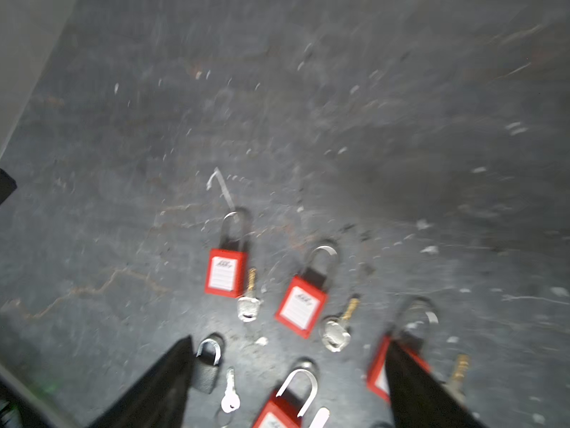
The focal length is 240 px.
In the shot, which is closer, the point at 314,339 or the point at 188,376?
the point at 188,376

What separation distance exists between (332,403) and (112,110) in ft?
1.466

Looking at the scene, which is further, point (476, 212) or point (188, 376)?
point (476, 212)

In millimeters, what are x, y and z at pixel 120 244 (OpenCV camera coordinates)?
(-213, 37, 316)

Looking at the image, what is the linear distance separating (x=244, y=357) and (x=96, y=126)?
0.360 m

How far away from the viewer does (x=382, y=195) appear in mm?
259

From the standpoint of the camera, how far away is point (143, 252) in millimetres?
308

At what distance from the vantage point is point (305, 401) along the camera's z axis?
9.69 inches

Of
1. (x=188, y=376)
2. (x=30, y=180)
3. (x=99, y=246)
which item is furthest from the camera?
(x=30, y=180)

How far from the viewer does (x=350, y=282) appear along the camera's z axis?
0.254m

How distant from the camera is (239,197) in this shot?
11.51 inches

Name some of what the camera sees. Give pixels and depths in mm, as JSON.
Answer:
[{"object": "silver key", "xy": [229, 392], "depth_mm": 261}, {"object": "black padlock", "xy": [207, 366], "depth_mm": 260}, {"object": "brass-bladed key", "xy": [337, 325], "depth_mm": 249}]

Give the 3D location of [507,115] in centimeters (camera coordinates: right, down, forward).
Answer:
(23.0, -9.5, 24.5)

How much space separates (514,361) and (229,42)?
457 mm

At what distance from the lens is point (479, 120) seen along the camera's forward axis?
0.250 meters

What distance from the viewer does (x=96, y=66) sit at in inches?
14.53

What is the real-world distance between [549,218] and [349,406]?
25.7cm

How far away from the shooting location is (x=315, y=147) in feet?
0.924
